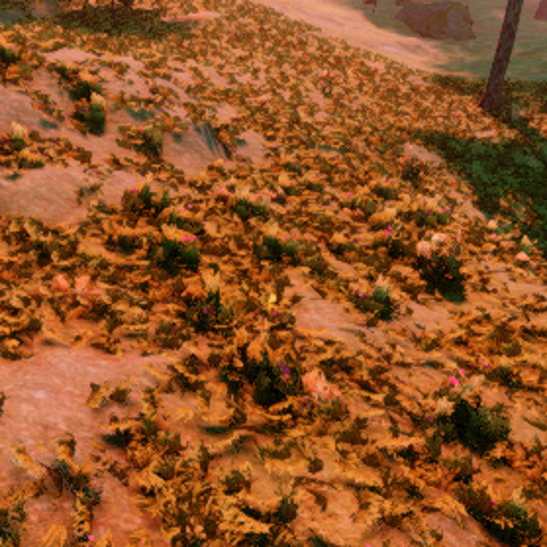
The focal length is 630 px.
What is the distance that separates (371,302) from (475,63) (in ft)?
129

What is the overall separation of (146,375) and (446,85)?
103ft

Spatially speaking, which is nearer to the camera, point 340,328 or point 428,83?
point 340,328

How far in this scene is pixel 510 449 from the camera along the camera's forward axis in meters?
5.74

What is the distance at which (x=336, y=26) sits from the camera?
141 feet

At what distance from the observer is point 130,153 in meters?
11.4

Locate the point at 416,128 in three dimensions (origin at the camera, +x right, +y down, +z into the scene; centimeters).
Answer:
(458, -490, 2288)

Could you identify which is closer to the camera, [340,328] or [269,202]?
[340,328]

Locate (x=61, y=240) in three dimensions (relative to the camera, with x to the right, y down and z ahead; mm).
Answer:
(-2613, -414, 7373)

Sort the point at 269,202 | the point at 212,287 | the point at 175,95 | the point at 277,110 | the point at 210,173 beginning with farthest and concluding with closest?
the point at 277,110, the point at 175,95, the point at 210,173, the point at 269,202, the point at 212,287

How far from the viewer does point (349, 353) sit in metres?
6.24

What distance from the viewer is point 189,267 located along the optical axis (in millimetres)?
7793

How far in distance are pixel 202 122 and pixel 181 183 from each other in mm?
2976

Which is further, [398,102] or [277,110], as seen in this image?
[398,102]

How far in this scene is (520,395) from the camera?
6758 millimetres

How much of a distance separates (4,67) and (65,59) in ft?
6.66

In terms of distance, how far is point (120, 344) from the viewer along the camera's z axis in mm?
5980

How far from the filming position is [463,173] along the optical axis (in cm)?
1901

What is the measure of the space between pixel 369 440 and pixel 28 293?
3687 millimetres

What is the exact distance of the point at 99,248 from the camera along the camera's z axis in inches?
300

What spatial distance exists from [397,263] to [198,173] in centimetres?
434

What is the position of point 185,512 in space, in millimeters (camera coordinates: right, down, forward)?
(-565, 1499, 3865)

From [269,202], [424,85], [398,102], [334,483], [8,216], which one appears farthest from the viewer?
[424,85]
